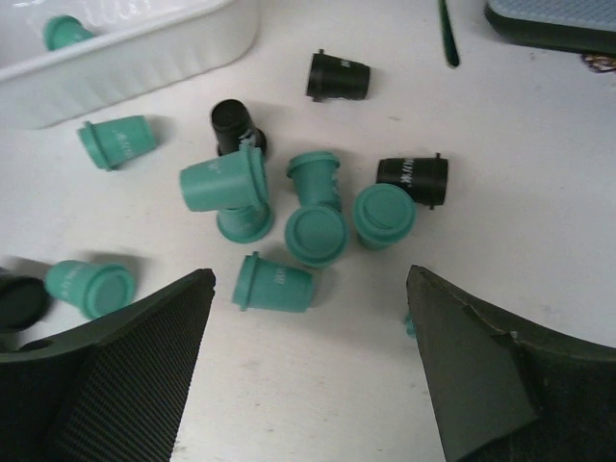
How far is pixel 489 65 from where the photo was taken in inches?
11.54

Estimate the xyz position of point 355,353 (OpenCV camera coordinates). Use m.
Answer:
(0.027, 0.073, 0.228)

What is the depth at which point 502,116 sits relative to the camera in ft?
0.911

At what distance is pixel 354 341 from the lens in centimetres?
23.0

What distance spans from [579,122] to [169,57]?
30.1 centimetres

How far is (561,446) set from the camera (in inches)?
2.48

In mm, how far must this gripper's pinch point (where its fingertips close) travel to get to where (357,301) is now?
99

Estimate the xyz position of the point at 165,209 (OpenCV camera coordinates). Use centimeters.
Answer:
(-10.3, -1.7, 26.6)

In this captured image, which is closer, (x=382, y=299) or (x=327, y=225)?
(x=327, y=225)

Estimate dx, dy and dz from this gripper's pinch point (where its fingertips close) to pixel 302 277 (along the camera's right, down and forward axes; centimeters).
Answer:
(0.1, 0.8, 7.1)

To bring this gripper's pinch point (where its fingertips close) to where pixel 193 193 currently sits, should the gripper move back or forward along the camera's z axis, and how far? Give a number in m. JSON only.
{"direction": "forward", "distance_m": 0.046}

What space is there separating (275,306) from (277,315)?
0.020m

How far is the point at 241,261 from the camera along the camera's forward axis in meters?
0.251

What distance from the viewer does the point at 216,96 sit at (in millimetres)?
296

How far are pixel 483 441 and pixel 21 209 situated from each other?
31.7 cm

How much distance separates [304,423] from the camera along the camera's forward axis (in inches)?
8.53

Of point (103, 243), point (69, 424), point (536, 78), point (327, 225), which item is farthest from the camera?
point (536, 78)

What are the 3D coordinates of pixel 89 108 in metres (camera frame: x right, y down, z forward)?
(-0.170, -0.096, 0.287)

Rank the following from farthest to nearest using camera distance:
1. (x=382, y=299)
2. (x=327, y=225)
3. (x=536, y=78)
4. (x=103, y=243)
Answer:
(x=536, y=78) → (x=103, y=243) → (x=382, y=299) → (x=327, y=225)

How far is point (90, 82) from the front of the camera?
0.262 m

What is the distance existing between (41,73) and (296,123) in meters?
0.169

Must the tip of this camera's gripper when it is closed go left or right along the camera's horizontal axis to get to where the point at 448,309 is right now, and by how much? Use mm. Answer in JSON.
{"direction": "right", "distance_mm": 45}

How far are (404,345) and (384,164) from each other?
11.3 centimetres

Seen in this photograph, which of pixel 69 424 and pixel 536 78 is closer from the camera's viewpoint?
pixel 69 424

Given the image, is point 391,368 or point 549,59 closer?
point 391,368

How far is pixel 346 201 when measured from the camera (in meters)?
0.261

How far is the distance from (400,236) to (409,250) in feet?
0.127
